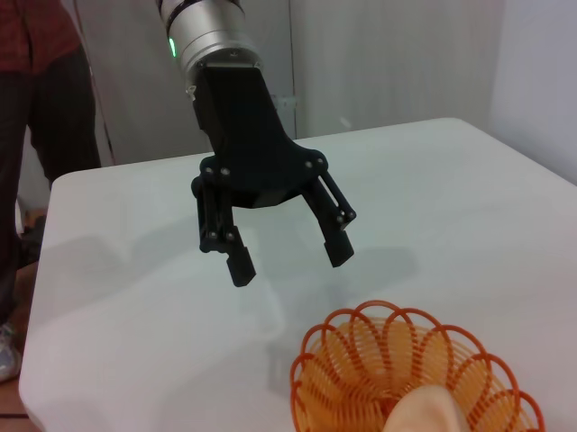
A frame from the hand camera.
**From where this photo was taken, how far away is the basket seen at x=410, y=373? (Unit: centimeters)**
37.2 centimeters from the camera.

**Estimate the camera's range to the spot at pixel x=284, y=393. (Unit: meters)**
It's roughly 0.401 meters from the lens.

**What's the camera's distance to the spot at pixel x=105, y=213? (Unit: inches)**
It's 24.8 inches away.

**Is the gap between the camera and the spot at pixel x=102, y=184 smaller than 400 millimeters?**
No

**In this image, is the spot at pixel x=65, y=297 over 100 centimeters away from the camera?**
No

